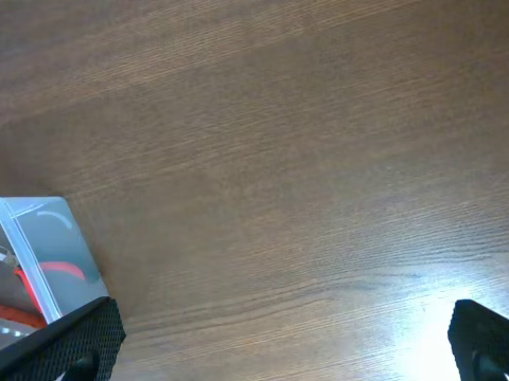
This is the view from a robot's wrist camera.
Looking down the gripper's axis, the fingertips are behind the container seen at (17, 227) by 0.161 m.
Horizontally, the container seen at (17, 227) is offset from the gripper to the left.
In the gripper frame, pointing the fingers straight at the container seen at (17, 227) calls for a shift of 0.212 m left and 0.069 m down.
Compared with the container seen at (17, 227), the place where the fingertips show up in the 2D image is lower.
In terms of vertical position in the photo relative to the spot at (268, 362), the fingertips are further up.
